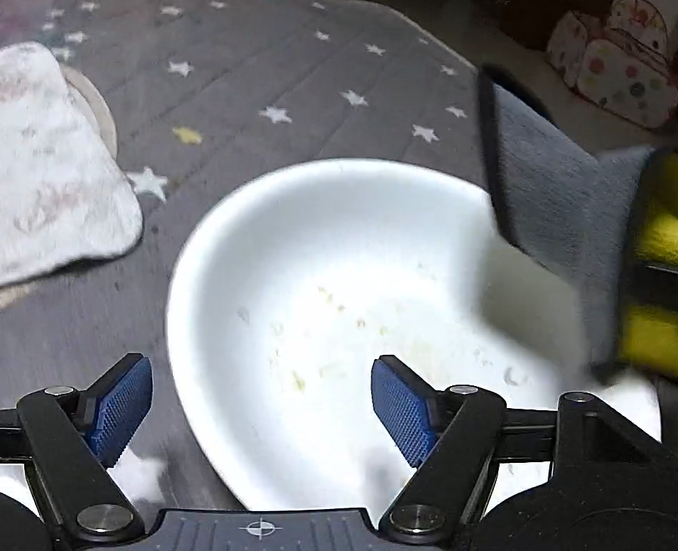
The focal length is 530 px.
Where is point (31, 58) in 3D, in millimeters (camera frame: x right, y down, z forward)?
(-249, -178, 356)

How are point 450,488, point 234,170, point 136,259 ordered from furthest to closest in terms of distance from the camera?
point 234,170, point 136,259, point 450,488

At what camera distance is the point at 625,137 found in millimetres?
2713

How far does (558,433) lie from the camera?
82 mm

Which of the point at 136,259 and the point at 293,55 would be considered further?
the point at 293,55

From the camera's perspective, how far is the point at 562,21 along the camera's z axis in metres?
3.164

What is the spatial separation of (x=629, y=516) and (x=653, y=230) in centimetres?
17.5

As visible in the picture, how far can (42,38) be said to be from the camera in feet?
1.308

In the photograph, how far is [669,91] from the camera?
2749mm

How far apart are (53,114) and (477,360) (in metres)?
0.314

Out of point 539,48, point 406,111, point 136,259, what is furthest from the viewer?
point 539,48

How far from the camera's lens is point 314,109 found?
411 millimetres

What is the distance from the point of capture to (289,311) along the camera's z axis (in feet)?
0.812

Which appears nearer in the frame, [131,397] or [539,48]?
[131,397]

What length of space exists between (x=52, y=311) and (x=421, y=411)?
0.182 m

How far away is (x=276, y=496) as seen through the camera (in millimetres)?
156

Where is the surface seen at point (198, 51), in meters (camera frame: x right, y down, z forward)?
(-0.124, -0.204, 0.441)

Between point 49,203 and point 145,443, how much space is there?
0.154 meters

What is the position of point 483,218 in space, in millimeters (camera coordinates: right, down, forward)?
(84, -32, 298)

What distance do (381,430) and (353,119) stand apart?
27.2 cm

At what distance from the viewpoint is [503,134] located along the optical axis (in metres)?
0.207

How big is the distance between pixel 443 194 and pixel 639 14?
420.5cm

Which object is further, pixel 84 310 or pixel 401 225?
pixel 401 225
